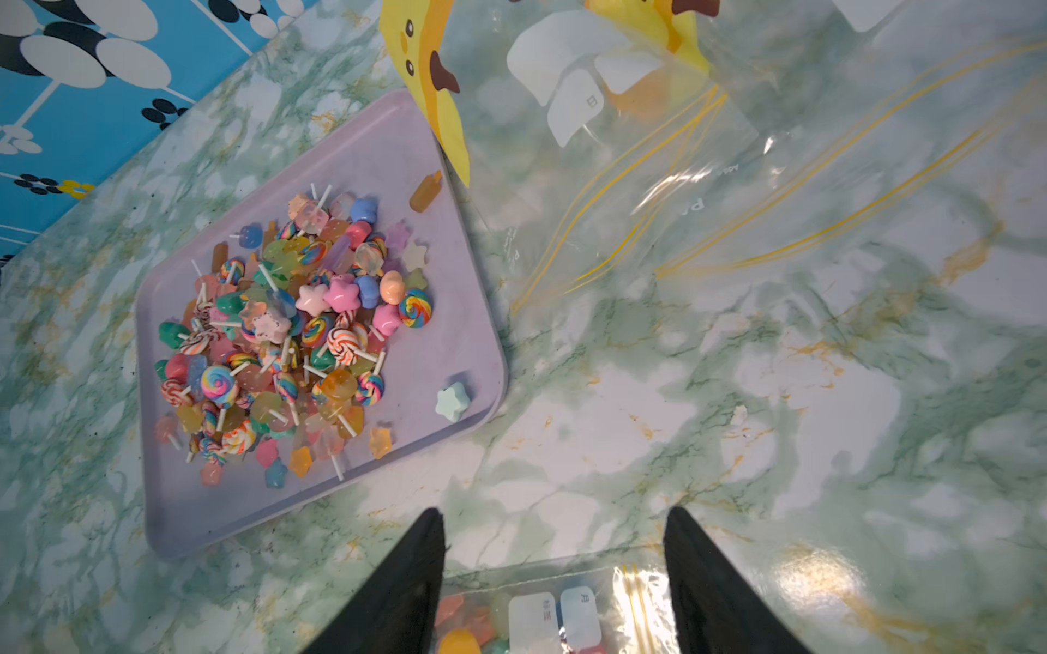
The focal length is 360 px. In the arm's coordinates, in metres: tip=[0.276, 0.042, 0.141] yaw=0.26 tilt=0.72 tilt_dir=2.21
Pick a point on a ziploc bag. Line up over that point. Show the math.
Ziploc bag: pixel (540, 157)
Going straight down, the gripper lands at: (614, 455)
Offset right in the image ~ -0.046 m
Offset up in the image ~ 0.190 m
Image right, in the arm's axes = (cos(yaw), sin(yaw)) = (cos(0.26), sin(0.26)) = (0.966, 0.257)
Image up, in the arm's axes = (-sin(yaw), cos(yaw)) = (-0.257, 0.966)
Move = offset right * image right + offset up * image up = -0.046 * (0.966, 0.257) + 0.190 * (-0.257, 0.966) = (-0.093, 0.172) m
Target = tip + move = (0.276, 0.042) + (-0.093, 0.172) = (0.183, 0.214) m
Length of the move = sqrt((-0.093)**2 + 0.172**2) = 0.196 m
Lined up before the move (within 0.02 m)? 0.196 >= 0.02, so no
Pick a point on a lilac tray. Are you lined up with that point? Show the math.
Lilac tray: pixel (376, 157)
Going straight down, the gripper lands at: (614, 455)
Offset right in the image ~ -0.192 m
Offset up in the image ~ 0.219 m
Image right, in the arm's axes = (cos(yaw), sin(yaw)) = (cos(0.26), sin(0.26)) = (0.966, 0.257)
Image up, in the arm's axes = (-sin(yaw), cos(yaw)) = (-0.257, 0.966)
Move = offset right * image right + offset up * image up = -0.192 * (0.966, 0.257) + 0.219 * (-0.257, 0.966) = (-0.242, 0.162) m
Target = tip + move = (0.276, 0.042) + (-0.242, 0.162) = (0.034, 0.204) m
Length of the move = sqrt((-0.242)**2 + 0.162**2) = 0.291 m
Lined up (within 0.02 m)? 0.291 >= 0.02, so no
